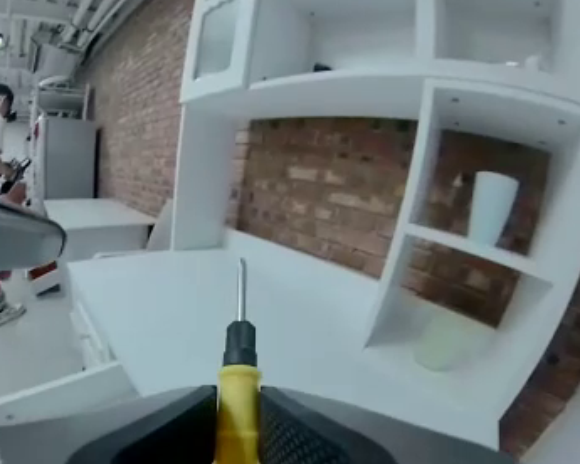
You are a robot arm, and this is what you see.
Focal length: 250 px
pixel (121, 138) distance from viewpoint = 73 inches.
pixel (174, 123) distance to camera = 55 inches.
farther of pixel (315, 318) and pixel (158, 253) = Pixel (158, 253).
